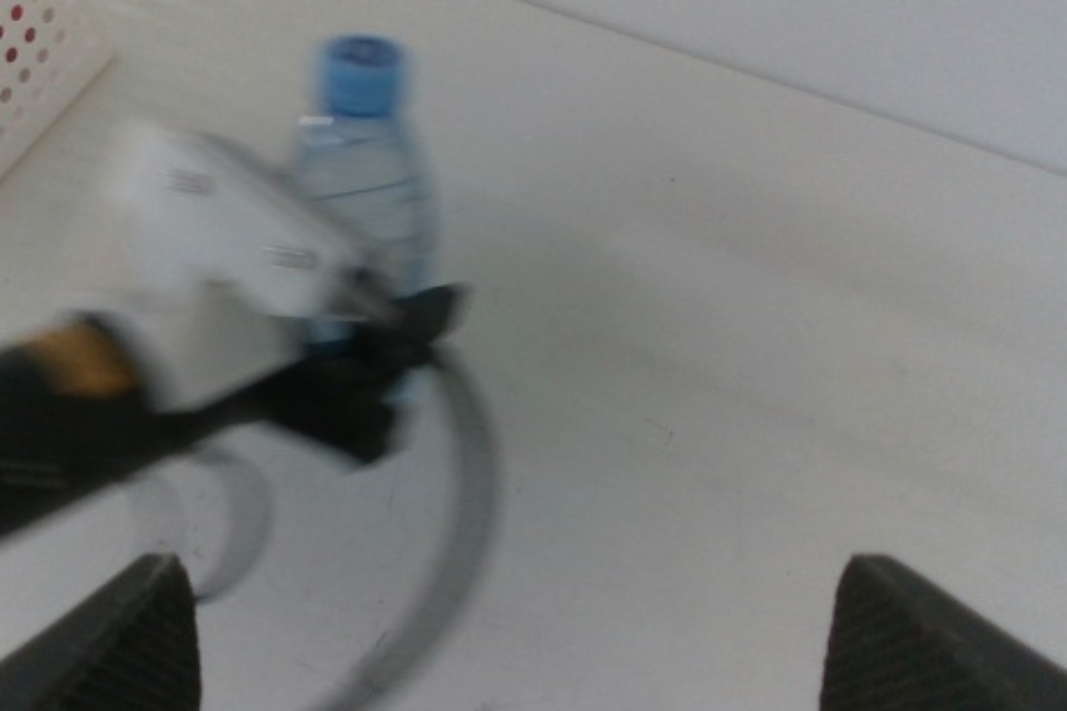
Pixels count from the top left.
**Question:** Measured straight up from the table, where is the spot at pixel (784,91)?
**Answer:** 0.0 in

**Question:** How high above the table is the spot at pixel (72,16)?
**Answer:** 1.8 in

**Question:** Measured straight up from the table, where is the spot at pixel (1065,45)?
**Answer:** 2.5 in

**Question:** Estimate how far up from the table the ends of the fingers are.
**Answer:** 12.2 in

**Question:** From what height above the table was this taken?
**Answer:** 16.9 in

